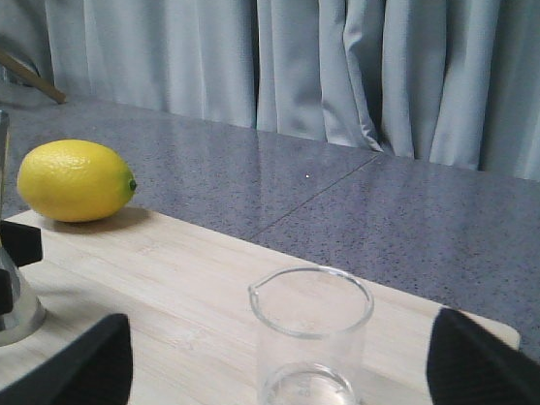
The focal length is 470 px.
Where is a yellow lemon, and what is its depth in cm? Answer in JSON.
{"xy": [75, 181], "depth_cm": 34.1}
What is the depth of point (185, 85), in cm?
78.3
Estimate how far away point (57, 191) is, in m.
0.342
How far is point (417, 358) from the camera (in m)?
0.241
